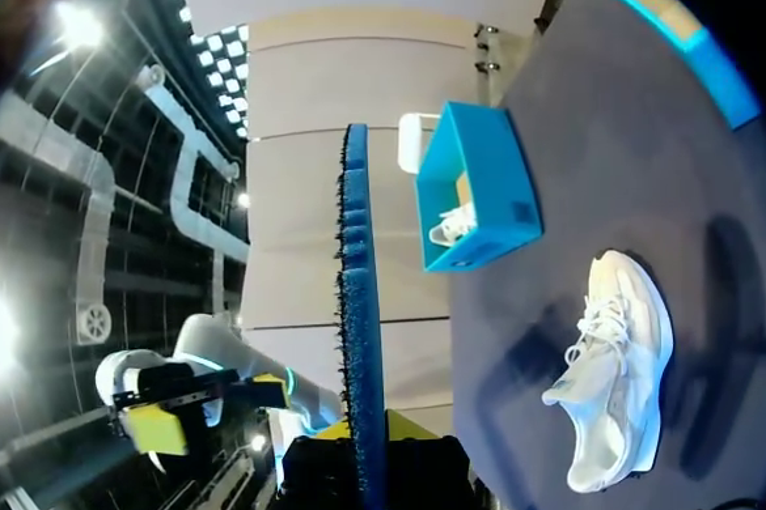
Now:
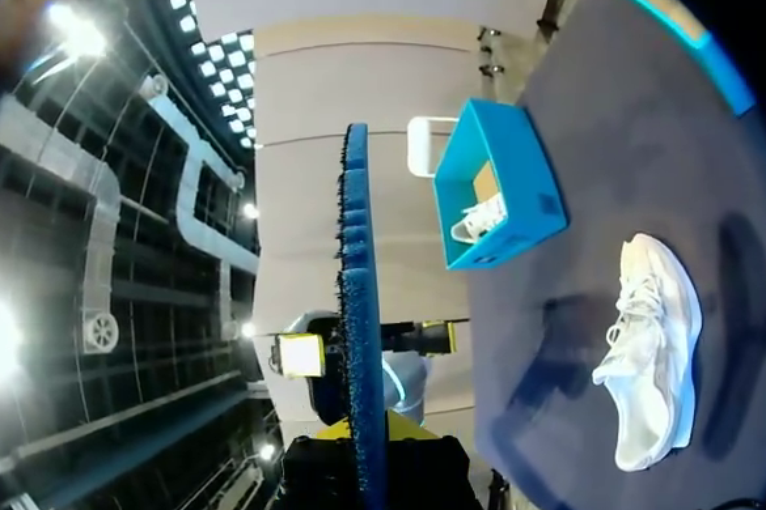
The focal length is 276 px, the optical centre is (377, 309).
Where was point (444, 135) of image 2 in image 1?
[432, 133]
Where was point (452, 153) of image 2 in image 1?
[434, 154]
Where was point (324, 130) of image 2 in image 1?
[319, 124]
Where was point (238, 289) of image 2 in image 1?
[232, 279]
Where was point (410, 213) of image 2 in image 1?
[400, 209]
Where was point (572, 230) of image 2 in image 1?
[547, 239]
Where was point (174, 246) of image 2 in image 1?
[168, 236]
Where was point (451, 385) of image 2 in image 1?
[431, 381]
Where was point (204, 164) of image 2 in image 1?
[200, 154]
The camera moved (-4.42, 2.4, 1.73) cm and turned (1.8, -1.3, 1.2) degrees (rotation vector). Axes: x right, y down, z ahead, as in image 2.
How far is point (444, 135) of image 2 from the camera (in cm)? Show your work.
In image 1: (432, 133)
Lens distortion: too large to triangulate
Depth ~ 176.6 cm
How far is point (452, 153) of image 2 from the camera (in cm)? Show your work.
In image 1: (434, 154)
Lens distortion: too large to triangulate
Depth ~ 63.0 cm
